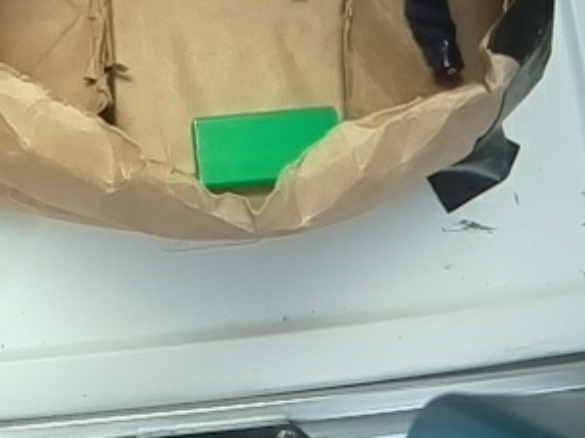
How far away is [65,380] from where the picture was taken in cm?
26.5

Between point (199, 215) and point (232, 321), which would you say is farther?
point (232, 321)

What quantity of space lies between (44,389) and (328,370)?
0.123 meters

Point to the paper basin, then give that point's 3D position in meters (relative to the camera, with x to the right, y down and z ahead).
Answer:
[52,130], at (-0.060, -0.023, 0.157)

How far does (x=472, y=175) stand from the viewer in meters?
0.298

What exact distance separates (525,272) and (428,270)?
0.043m

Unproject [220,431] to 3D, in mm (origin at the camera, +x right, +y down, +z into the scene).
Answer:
(-29, 89, 272)

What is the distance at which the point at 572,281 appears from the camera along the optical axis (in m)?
0.313

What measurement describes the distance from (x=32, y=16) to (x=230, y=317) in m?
0.160

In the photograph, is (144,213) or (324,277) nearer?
(144,213)

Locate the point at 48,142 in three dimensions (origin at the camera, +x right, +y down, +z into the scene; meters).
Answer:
(-0.061, -0.020, 0.158)

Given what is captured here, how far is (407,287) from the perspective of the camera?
0.299 meters

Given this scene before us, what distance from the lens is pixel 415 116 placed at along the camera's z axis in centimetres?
17.7

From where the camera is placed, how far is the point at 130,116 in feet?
0.910

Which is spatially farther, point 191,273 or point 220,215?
point 191,273

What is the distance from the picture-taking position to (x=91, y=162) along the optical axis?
159 millimetres

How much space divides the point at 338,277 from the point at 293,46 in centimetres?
10.4

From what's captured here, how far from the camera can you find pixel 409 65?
30.4 cm
